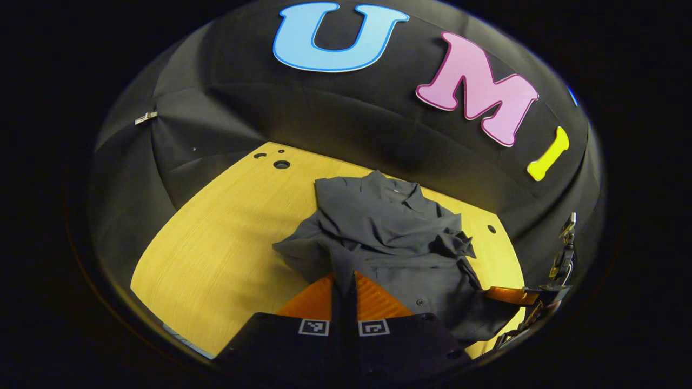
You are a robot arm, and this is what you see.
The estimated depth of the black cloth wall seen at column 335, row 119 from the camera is 0.429 meters.
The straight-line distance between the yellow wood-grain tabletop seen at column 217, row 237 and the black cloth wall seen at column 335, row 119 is 0.436 meters.
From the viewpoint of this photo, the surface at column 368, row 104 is 0.368 meters away.
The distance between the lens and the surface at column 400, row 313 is 0.076 meters.
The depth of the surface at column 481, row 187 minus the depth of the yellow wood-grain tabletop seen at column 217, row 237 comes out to 0.201 meters.
